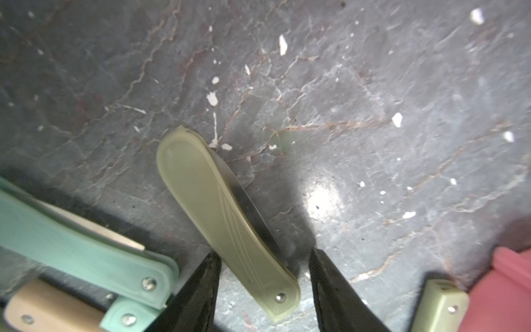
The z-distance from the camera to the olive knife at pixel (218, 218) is 3 inches.
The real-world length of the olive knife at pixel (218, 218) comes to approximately 4 inches.
